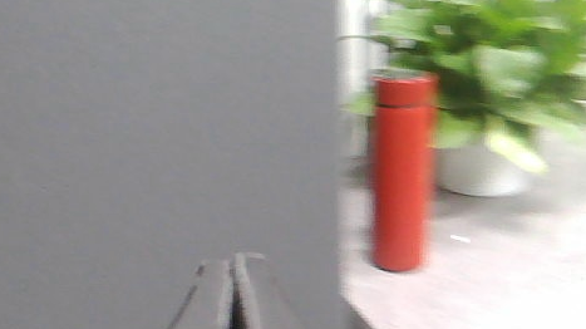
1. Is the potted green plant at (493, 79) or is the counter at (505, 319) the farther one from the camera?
the potted green plant
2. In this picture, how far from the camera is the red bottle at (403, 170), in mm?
about 710 millimetres
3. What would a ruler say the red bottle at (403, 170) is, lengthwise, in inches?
about 9.4 inches
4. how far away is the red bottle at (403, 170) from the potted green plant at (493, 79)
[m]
about 0.200 metres
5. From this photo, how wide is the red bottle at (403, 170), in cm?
about 7.3 centimetres
